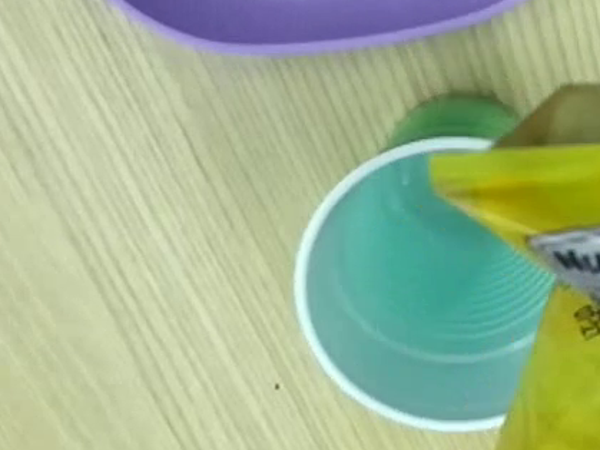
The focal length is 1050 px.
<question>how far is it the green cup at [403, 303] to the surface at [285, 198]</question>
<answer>84 mm</answer>
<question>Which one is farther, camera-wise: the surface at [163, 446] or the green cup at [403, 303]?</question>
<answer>The surface at [163, 446]</answer>
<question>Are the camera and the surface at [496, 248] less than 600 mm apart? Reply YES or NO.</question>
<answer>YES</answer>
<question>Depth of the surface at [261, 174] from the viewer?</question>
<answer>420 mm</answer>
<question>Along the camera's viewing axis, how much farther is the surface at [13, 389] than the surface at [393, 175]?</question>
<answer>124 mm</answer>
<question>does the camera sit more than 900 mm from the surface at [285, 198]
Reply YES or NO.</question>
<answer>NO</answer>
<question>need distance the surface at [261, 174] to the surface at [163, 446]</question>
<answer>133 mm</answer>
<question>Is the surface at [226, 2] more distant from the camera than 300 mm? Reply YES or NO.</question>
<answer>YES</answer>
